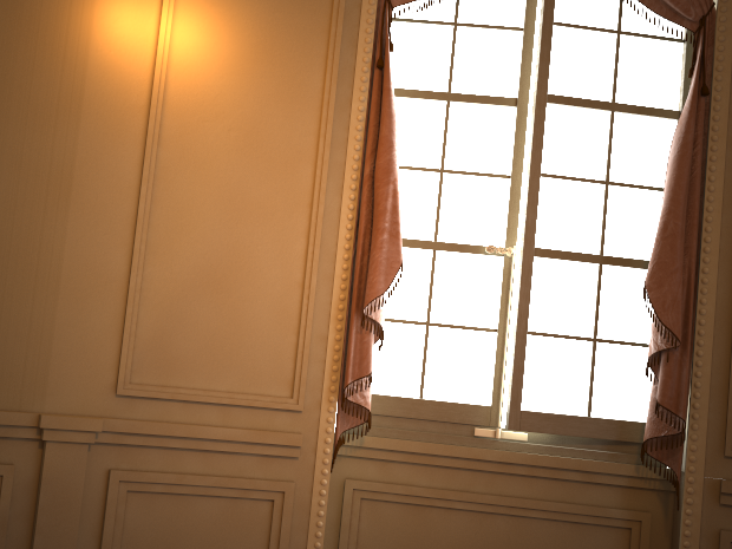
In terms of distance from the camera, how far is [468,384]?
13.9ft

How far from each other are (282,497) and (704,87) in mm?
2216

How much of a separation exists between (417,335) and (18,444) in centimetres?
160

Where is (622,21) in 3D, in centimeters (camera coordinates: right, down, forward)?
(104, -103, 429)

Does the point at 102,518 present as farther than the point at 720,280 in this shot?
No

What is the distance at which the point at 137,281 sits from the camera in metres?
3.77

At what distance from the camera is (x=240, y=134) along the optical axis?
3.94 m

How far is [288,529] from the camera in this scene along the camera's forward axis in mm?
3884

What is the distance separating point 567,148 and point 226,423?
1728mm

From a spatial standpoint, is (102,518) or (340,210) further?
(340,210)

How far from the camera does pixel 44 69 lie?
3.65 m

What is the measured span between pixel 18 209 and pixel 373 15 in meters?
1.55

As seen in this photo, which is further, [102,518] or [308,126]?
[308,126]

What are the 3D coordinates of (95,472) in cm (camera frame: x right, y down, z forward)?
(-97, 71, 370)

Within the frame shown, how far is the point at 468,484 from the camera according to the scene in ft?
13.8

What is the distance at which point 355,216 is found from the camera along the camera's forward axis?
4037mm

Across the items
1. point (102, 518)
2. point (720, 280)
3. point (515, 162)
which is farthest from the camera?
point (515, 162)

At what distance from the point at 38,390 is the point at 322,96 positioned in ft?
5.01

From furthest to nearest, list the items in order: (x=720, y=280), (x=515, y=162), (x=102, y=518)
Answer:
(x=515, y=162)
(x=720, y=280)
(x=102, y=518)

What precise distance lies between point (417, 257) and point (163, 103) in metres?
1.20

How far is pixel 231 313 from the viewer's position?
3901mm

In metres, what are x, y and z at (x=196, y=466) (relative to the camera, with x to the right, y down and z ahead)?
(-0.62, 0.71, 3.83)

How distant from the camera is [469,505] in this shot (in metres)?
4.18
